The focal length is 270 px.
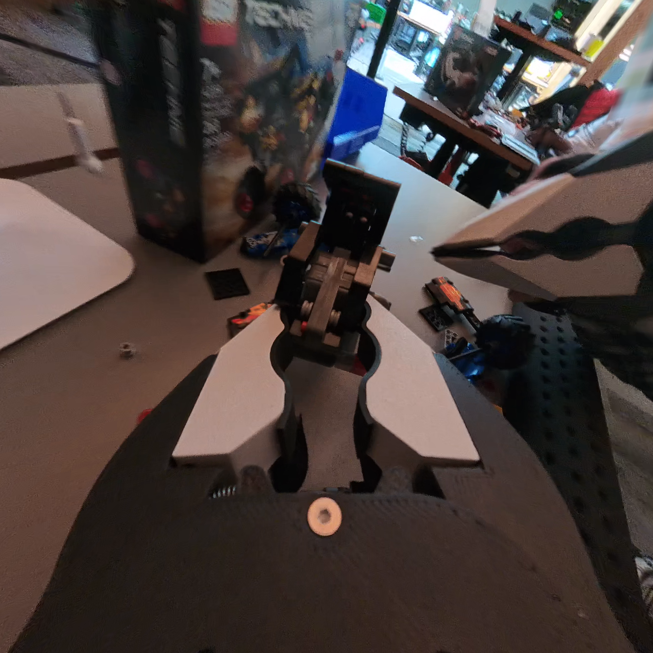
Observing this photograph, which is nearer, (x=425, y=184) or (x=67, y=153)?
(x=67, y=153)

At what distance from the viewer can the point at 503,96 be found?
79.96 inches

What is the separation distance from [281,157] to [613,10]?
5.709 metres

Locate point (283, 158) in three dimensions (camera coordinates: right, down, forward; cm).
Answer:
(-4.6, -17.7, 28.9)

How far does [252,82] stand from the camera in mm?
194

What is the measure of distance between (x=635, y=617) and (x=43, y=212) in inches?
20.56

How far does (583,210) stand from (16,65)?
2964mm

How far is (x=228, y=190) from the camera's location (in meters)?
0.232

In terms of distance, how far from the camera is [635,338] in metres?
0.235

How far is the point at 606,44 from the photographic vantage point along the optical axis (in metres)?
2.156

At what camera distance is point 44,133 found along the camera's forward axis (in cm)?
30.2

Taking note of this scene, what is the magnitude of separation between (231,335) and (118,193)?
20.9 cm

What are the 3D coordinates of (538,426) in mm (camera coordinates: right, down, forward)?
(183, 86, 237)

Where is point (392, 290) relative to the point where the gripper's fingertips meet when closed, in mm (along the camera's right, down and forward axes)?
(78, -27, 172)

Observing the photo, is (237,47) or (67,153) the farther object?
(67,153)

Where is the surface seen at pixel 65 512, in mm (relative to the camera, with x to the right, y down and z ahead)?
(-132, 94, 138)

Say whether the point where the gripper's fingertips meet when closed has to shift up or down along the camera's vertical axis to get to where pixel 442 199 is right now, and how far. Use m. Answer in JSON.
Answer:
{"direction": "up", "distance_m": 0.229}

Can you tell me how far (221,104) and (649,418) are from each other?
2363 millimetres

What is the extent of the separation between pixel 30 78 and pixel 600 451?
2.931 m

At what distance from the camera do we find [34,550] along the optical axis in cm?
12.8

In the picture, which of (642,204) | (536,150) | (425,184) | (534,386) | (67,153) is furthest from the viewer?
(536,150)

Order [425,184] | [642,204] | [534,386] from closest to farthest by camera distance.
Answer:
[642,204]
[534,386]
[425,184]

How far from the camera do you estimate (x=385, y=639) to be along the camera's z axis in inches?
1.46

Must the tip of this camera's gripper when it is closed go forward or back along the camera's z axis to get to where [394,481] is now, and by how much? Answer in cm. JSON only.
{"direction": "back", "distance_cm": 9.4}

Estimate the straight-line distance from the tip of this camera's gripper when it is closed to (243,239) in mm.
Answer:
170

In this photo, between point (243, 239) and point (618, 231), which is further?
point (243, 239)

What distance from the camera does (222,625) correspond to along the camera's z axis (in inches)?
1.50
